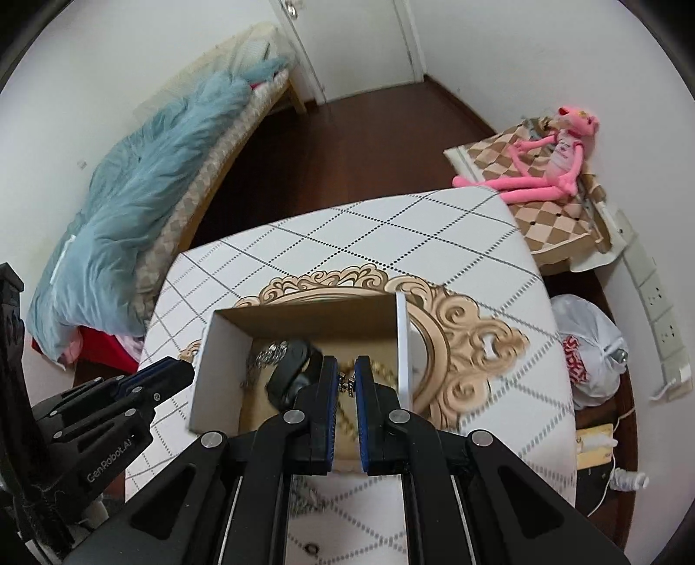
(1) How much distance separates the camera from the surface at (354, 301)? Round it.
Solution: ~20 cm
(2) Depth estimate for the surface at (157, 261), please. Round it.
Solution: ~52 cm
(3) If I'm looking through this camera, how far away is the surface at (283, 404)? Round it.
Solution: ~19 cm
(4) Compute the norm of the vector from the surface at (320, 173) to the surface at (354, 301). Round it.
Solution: ~120 cm
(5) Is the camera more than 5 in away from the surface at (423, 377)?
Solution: yes
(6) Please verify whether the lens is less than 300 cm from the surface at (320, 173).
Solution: yes
